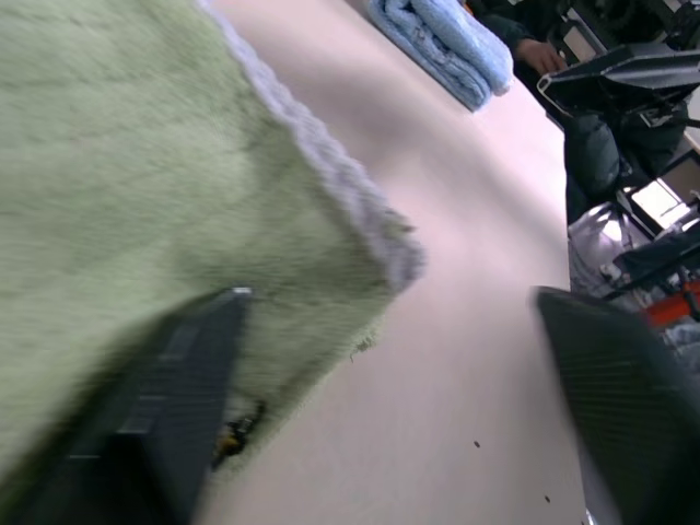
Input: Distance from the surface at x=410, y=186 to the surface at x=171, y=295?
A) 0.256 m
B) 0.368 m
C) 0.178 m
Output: C
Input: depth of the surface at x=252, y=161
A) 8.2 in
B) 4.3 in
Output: B
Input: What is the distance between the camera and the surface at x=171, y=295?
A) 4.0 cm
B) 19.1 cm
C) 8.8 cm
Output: C
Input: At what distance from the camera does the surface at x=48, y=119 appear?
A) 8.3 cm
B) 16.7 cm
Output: A
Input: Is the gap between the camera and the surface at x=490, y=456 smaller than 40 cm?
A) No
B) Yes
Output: B
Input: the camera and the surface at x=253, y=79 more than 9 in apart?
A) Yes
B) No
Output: B
